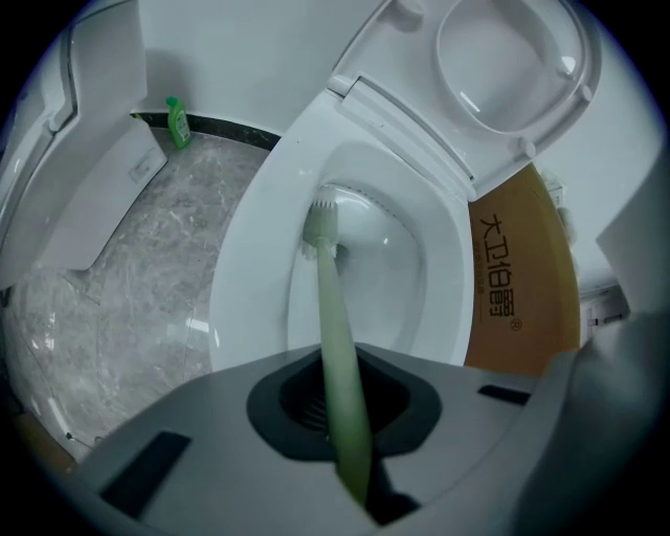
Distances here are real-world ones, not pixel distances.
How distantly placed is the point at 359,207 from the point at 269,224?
9.65 inches

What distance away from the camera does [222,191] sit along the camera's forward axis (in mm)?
462

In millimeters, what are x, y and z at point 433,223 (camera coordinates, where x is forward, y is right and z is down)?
(269, 188, -88)

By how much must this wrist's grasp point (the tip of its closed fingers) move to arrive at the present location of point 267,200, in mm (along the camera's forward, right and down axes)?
(7, -64, -110)

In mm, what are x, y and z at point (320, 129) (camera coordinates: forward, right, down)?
(154, -18, -169)

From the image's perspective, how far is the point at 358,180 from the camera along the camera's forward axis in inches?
10.14

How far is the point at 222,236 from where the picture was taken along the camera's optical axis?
1.475 feet

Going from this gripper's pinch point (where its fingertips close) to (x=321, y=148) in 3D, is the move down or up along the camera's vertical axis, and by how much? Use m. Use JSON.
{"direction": "up", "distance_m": 0.190}

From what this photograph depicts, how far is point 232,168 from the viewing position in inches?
18.97

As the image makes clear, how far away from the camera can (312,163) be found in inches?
5.68

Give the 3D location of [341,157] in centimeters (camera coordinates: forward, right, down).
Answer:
(19.0, 0.8, -15.3)

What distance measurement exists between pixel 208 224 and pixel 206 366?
465mm

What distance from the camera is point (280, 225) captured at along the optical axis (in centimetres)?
12.1

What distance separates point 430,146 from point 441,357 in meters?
0.350

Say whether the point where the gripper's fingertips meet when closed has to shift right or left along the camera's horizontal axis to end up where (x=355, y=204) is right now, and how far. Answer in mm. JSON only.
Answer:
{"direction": "right", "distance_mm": 32}

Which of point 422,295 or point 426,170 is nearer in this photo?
point 426,170

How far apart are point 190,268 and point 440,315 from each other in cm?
65.9

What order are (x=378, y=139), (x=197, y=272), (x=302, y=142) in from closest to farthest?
(x=302, y=142)
(x=378, y=139)
(x=197, y=272)

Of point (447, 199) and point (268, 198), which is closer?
point (268, 198)

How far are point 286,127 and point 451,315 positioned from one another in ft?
2.416

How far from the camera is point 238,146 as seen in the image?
1.622ft

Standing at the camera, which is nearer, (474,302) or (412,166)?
(412,166)

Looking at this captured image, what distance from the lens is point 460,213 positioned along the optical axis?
0.255 metres

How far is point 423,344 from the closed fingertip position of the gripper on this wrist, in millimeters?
198

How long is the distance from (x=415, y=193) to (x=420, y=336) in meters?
0.257

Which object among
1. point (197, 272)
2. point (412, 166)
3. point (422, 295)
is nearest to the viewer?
point (412, 166)

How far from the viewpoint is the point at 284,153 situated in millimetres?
130
